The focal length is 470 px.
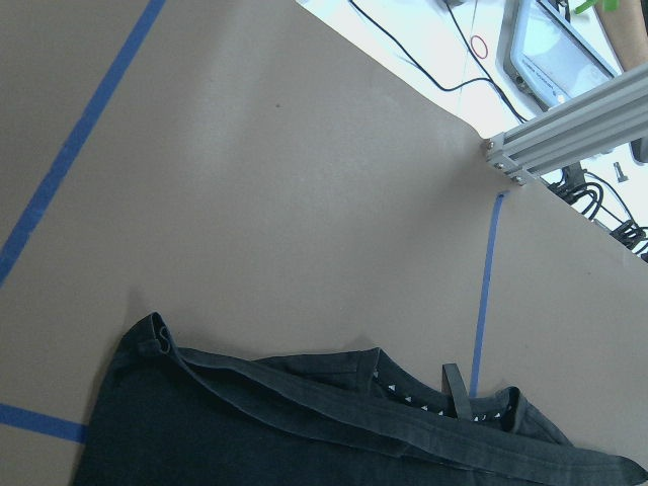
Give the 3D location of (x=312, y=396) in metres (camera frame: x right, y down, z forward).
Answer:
(-0.009, 0.115, 0.360)

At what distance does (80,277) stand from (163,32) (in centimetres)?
20.2

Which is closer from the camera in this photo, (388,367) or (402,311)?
(388,367)

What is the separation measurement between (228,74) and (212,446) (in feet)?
0.94

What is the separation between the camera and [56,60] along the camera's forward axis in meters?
0.32

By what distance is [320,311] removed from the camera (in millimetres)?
387

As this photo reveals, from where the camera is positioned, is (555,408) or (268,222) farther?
(555,408)

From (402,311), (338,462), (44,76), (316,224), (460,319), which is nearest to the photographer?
(44,76)

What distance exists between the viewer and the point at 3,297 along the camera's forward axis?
0.28 meters

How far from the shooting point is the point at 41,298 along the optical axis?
11.25 inches

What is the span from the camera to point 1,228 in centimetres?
28.3

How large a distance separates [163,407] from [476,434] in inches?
11.40

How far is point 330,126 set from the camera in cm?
43.7

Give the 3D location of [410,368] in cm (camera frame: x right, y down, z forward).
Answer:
(7.7, 10.9, 42.2)

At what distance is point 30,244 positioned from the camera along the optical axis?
0.948ft

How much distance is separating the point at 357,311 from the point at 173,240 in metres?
0.16

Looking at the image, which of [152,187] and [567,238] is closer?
[152,187]

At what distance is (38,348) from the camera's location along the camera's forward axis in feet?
0.92

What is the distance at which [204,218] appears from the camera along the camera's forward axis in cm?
35.2

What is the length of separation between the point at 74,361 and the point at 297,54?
1.035 feet

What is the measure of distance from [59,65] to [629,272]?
721 mm

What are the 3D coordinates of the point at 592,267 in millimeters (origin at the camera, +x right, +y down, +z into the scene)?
(352, 29, 617)

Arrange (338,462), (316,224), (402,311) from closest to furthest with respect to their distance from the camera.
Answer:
(338,462), (316,224), (402,311)
